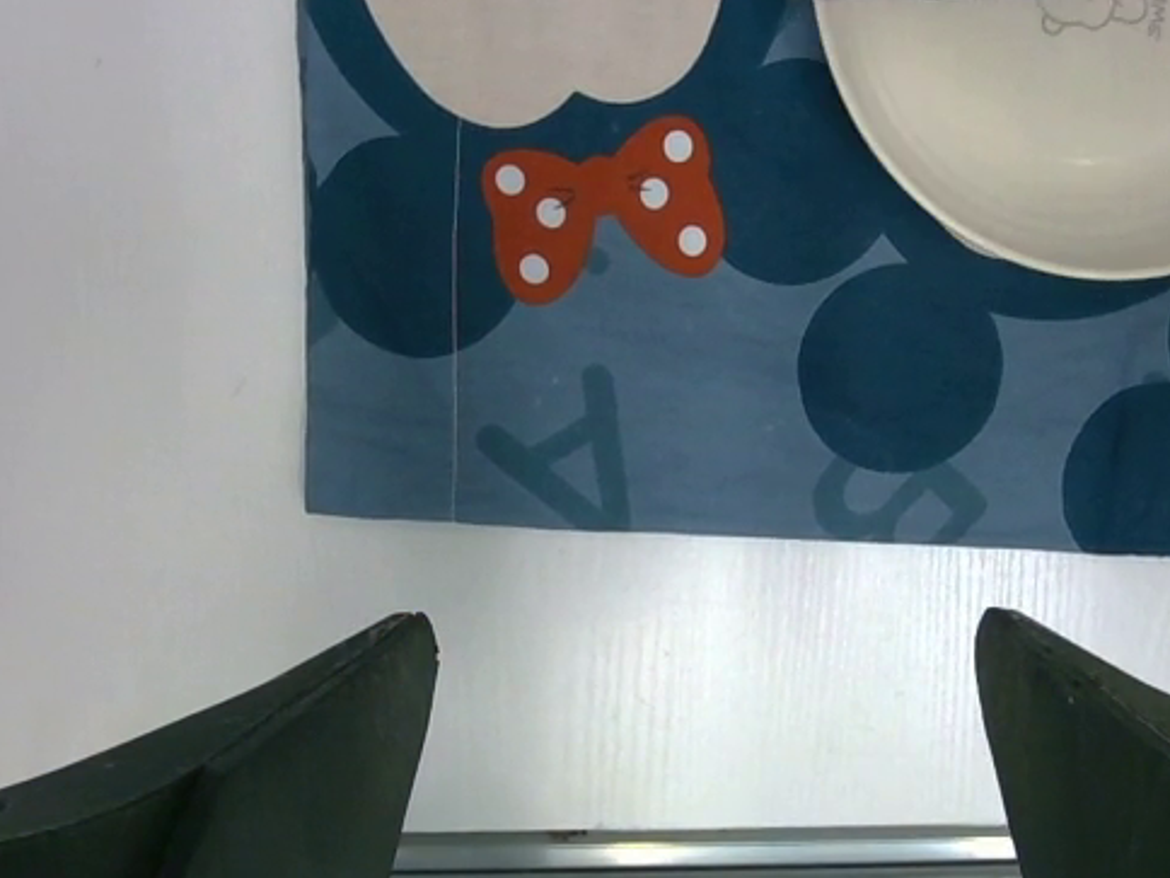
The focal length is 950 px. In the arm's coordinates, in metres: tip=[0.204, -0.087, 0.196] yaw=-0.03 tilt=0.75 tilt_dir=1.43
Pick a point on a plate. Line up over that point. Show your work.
Plate: pixel (1105, 134)
Spot straight below the gripper: (655, 503)
Offset right in the picture ~ 0.153 m
Offset up in the picture ~ 0.125 m
Picture right, in the arm's axes = (cos(yaw), sin(yaw)) = (cos(-0.03), sin(-0.03)) = (1.000, -0.030)
Picture up, in the arm's axes = (-sin(yaw), cos(yaw)) = (0.030, 1.000)
Move = offset right * picture right + offset up * picture up = 0.153 * (1.000, -0.030) + 0.125 * (0.030, 1.000) = (0.157, 0.120) m
Goal = tip + move = (0.204, -0.087) + (0.157, 0.120) = (0.361, 0.033) m
Distance to move = sqrt(0.157**2 + 0.120**2) = 0.198 m
Already lined up (within 0.02 m)? 0.198 >= 0.02, so no
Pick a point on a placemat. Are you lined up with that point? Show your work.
Placemat: pixel (627, 291)
Spot straight below the gripper: (655, 503)
Offset right in the picture ~ -0.009 m
Offset up in the picture ~ 0.072 m
Picture right, in the arm's axes = (cos(yaw), sin(yaw)) = (cos(-0.03), sin(-0.03)) = (1.000, -0.030)
Picture up, in the arm's axes = (-sin(yaw), cos(yaw)) = (0.030, 1.000)
Move = offset right * picture right + offset up * picture up = -0.009 * (1.000, -0.030) + 0.072 * (0.030, 1.000) = (-0.007, 0.072) m
Goal = tip + move = (0.204, -0.087) + (-0.007, 0.072) = (0.197, -0.015) m
Distance to move = sqrt((-0.007)**2 + 0.072**2) = 0.072 m
Lined up (within 0.02 m)? 0.072 >= 0.02, so no
